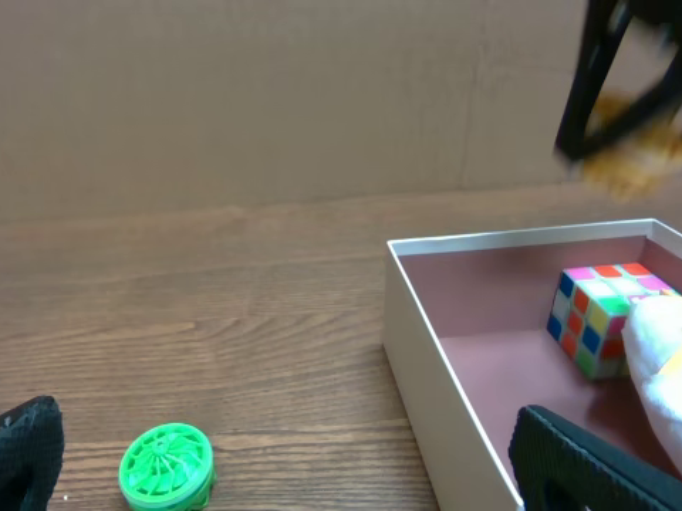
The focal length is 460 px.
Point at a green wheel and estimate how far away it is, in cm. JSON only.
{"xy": [166, 474], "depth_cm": 24.8}
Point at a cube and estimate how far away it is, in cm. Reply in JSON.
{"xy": [598, 290], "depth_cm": 30.9}
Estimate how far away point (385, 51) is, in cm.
52.1
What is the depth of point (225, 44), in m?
0.511
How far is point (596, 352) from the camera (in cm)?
30.5
